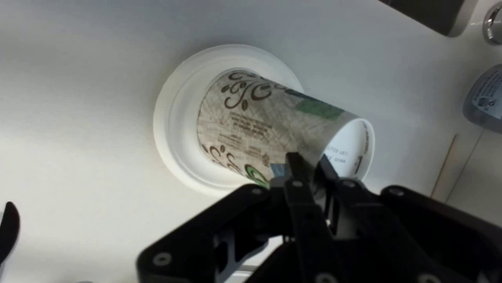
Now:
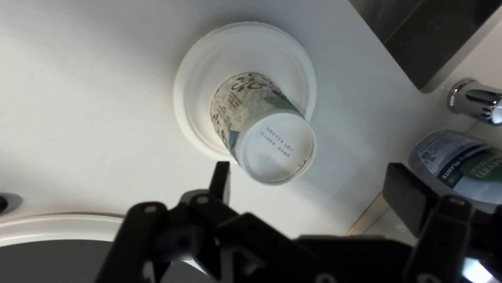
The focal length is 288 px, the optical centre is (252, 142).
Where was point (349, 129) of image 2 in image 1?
[386, 104]
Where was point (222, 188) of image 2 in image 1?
on the gripper
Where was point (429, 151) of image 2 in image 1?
[485, 96]
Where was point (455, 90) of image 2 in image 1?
[489, 20]
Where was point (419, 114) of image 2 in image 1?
[457, 61]
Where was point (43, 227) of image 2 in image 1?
out of view
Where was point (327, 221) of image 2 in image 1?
hidden
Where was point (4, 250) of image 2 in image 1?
out of view
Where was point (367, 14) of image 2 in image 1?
out of view
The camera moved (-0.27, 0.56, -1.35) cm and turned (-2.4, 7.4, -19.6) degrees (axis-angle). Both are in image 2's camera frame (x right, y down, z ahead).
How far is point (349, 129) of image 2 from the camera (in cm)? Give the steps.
In image 1: (386, 104)
Lens distortion: small
With the camera's turn undone = (386, 104) rotated by (2.4, -7.4, 19.6) degrees = (351, 133)
Parallax in y = 133 - 129 = 4 px, too small to triangulate
Estimated depth ≈ 36.3 cm
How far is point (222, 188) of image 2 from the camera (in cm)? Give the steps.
In image 1: it moves with the camera, so can't triangulate
Estimated depth ≈ 12.7 cm
